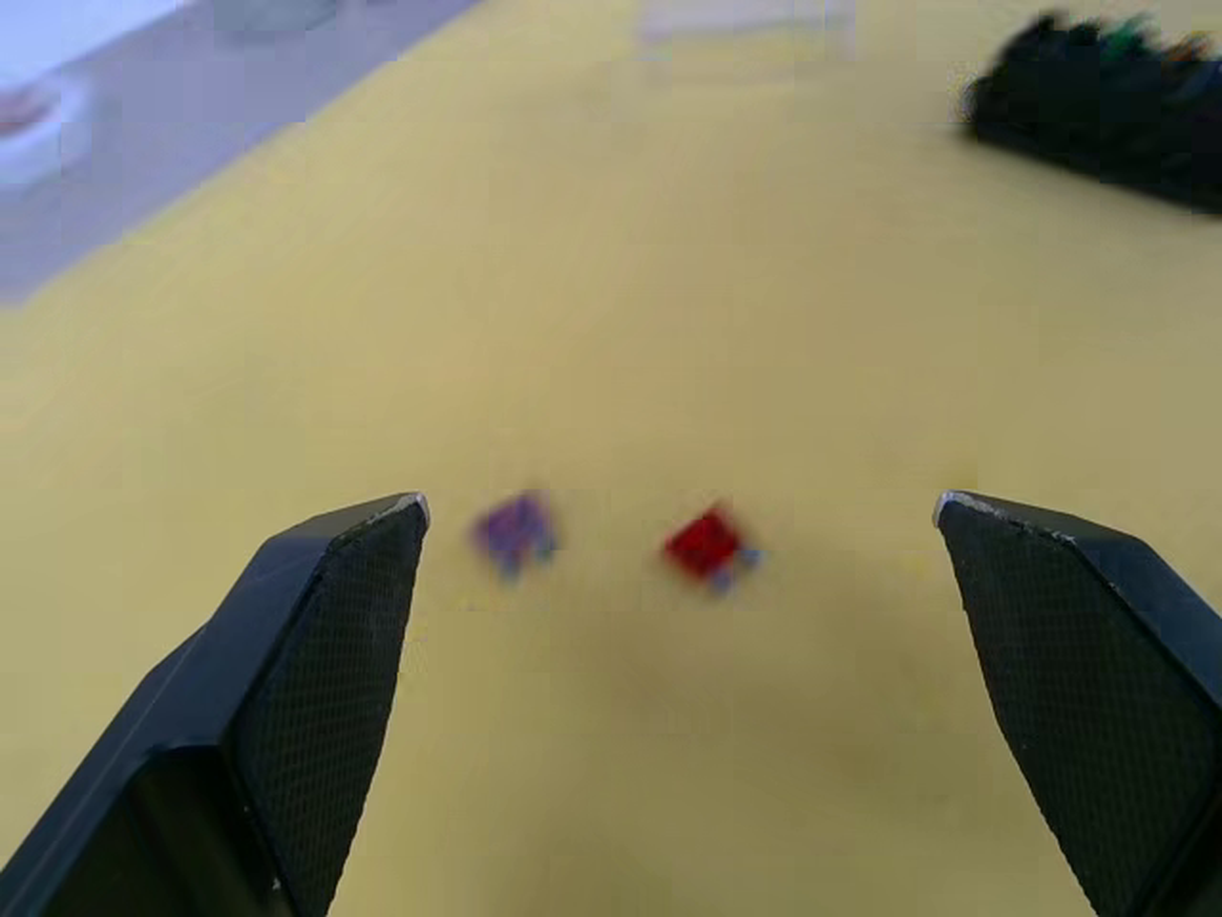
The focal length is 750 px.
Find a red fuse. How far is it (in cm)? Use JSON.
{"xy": [711, 549], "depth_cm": 17.9}
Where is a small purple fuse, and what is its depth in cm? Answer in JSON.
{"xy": [516, 533], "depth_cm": 19.2}
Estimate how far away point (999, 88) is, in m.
0.259
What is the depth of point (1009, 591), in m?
0.085
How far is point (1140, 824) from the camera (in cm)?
6.3
